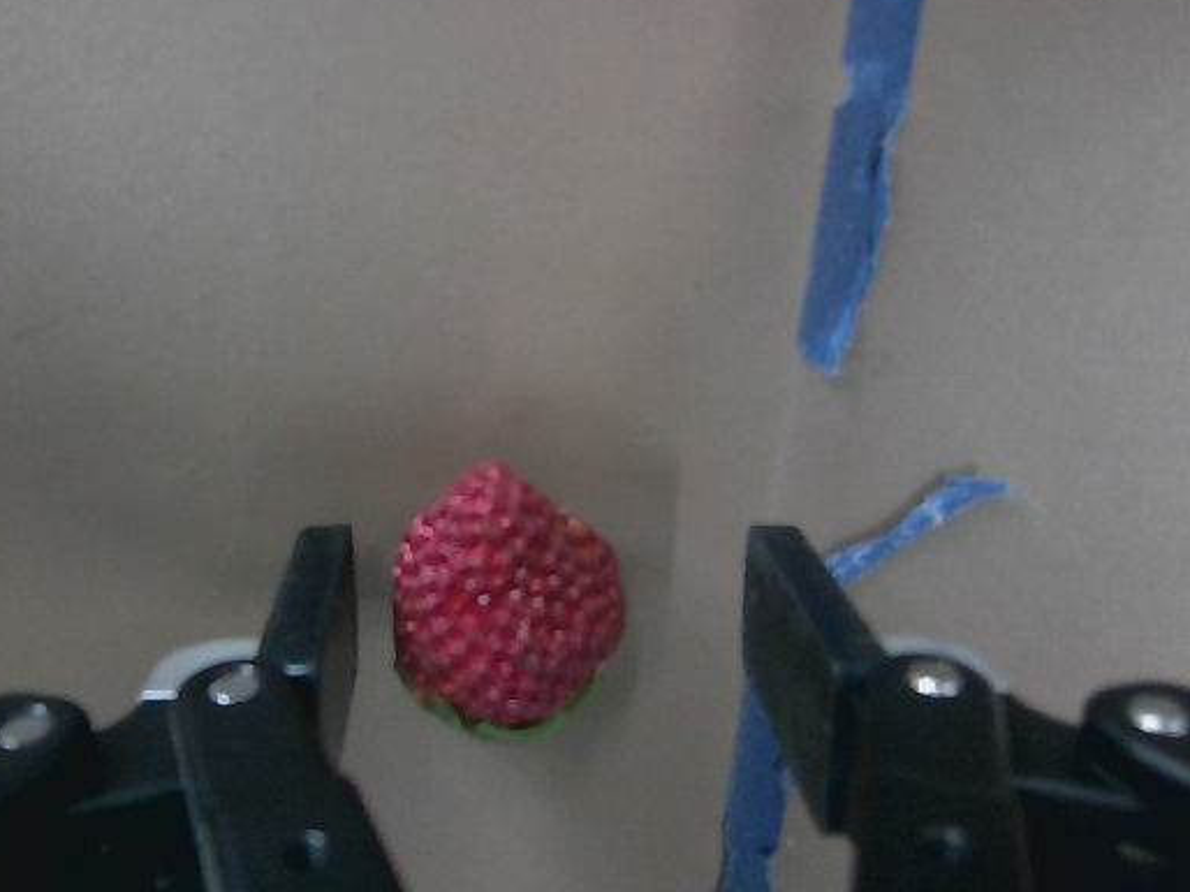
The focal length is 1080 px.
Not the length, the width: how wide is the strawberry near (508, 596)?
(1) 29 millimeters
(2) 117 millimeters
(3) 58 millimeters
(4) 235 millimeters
1
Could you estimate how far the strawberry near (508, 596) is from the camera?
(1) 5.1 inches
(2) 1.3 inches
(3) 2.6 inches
1
